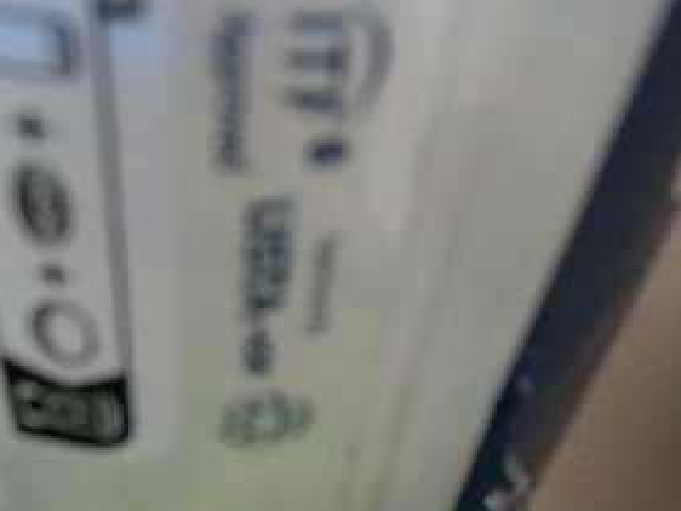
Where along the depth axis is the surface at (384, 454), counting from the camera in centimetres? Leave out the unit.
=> 7.2
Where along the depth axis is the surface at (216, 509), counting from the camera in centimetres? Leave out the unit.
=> 6.8
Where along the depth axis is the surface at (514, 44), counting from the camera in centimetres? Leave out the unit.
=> 6.4
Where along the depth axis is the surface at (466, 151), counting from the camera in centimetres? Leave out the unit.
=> 6.5
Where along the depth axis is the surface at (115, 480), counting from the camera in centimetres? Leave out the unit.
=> 6.4
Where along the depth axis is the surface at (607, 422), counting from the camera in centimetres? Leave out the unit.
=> 23.8
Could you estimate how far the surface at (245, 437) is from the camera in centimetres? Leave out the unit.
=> 6.5
